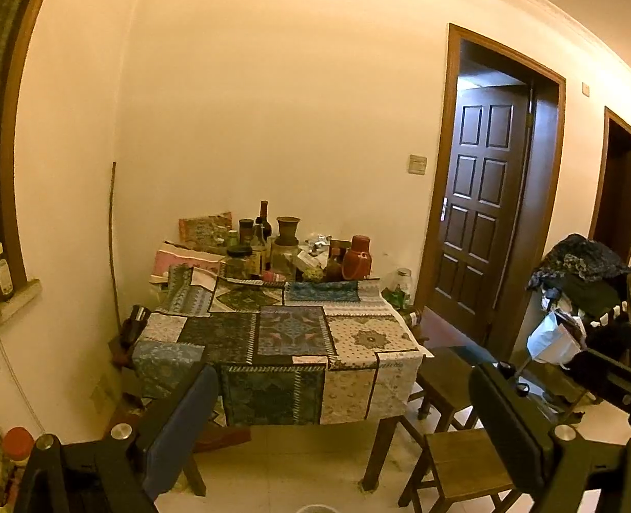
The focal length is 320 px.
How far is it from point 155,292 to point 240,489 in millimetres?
802

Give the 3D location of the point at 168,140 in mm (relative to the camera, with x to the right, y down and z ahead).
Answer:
(-631, -498, 1178)

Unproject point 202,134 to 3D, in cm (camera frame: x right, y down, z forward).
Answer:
(-47.8, -51.3, 119.4)

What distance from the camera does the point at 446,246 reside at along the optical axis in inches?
94.37

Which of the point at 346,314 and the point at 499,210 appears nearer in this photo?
the point at 346,314

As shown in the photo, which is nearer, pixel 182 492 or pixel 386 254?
pixel 182 492

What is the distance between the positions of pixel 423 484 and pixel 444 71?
68.00 inches

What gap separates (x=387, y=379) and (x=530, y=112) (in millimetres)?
1861

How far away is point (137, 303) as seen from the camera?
53.88 inches

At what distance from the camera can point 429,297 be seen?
2597mm

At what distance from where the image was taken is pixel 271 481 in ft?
3.29

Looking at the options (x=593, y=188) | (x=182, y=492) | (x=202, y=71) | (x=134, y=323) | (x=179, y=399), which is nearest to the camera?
(x=179, y=399)

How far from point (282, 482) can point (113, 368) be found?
3.018 ft

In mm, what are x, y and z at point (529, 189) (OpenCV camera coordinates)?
(1311, -441, 1598)

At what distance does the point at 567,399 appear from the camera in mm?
1207

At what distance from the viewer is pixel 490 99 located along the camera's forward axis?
5.895 ft

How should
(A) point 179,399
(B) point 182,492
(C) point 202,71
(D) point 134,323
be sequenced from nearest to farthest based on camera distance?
(A) point 179,399
(B) point 182,492
(C) point 202,71
(D) point 134,323

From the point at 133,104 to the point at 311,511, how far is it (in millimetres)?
1704

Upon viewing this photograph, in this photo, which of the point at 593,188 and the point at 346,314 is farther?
the point at 593,188

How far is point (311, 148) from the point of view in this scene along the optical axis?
127.2 centimetres

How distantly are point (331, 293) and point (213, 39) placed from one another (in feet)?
3.83

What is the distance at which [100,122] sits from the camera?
3.264 feet

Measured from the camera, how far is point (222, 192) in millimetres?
1284
